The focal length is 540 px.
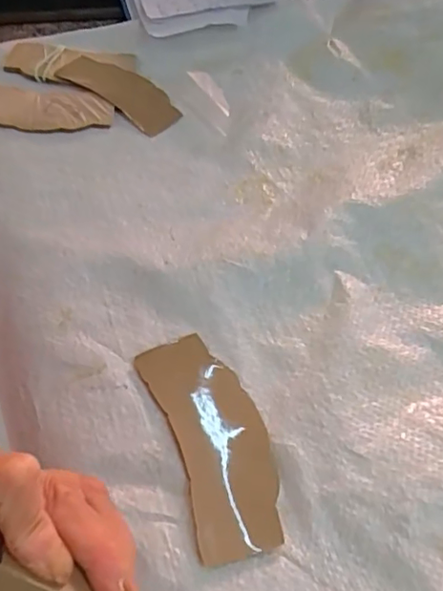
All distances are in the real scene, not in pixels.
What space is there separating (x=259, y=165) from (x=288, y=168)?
0.023m

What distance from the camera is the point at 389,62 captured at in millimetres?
488

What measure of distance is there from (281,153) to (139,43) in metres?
0.176

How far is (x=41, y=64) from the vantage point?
0.432 metres

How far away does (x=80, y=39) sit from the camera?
47.5 centimetres

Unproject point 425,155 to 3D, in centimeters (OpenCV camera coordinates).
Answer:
(15.5, -10.8, 41.9)

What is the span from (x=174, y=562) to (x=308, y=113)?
0.359 metres

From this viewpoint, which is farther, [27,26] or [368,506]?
[27,26]

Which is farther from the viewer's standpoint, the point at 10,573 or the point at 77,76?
the point at 77,76

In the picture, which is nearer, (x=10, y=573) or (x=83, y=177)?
(x=10, y=573)

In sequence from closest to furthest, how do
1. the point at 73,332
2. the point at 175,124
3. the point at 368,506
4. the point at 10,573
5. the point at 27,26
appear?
the point at 10,573
the point at 368,506
the point at 73,332
the point at 175,124
the point at 27,26

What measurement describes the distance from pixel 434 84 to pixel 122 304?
33.8 centimetres

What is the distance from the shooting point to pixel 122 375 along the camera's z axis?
0.301 m

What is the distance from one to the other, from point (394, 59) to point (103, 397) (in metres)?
0.400

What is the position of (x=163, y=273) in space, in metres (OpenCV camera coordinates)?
(-0.036, -0.014, 0.335)

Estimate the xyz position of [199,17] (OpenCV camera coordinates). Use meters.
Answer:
(-0.021, -0.258, 0.480)

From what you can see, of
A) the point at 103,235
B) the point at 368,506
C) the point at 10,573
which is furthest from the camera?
the point at 103,235

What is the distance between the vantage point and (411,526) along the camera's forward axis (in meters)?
0.272

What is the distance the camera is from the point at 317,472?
284mm

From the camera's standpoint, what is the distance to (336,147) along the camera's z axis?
1.429 feet

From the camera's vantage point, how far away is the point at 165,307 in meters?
0.327

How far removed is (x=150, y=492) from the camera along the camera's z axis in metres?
0.272
